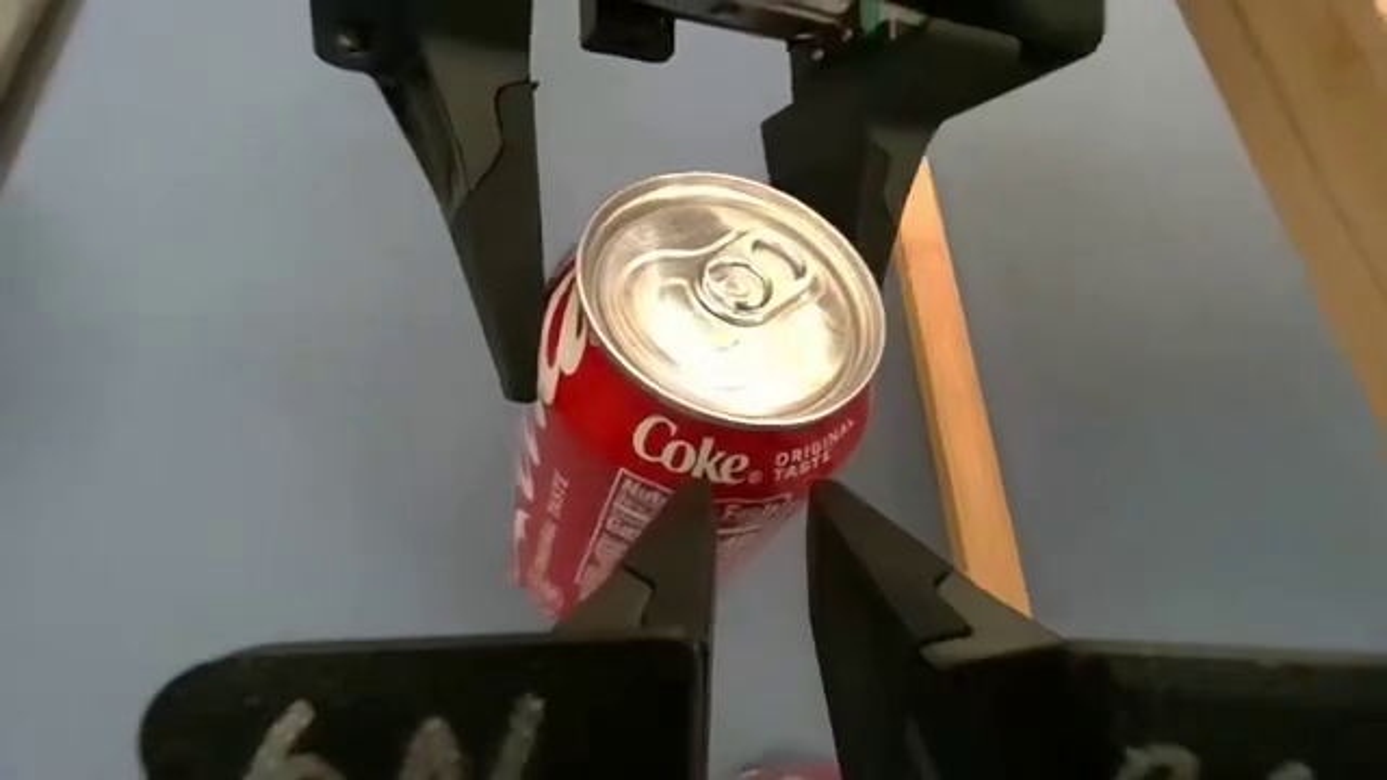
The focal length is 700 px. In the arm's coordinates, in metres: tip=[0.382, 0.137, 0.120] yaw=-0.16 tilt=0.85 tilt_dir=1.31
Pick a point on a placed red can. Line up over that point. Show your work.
Placed red can: at (716, 336)
Spot straight below the gripper: (771, 512)
Offset right in the picture ≈ -0.010 m
Offset up in the picture ≈ 0.020 m
Picture right, in the arm's axes = (cos(yaw), sin(yaw)) = (cos(-0.16), sin(-0.16)) = (0.987, -0.159)
Picture up, in the arm's axes = (-sin(yaw), cos(yaw)) = (0.159, 0.987)
Move = offset right * picture right + offset up * picture up = -0.010 * (0.987, -0.159) + 0.020 * (0.159, 0.987) = (-0.007, 0.021) m
New position = tip + move = (0.382, 0.137) + (-0.007, 0.021) = (0.375, 0.158) m
Length of the move = sqrt((-0.007)^2 + 0.021^2) = 0.022 m
Lined up before the move (within 0.02 m)? 0.022 >= 0.02, so no
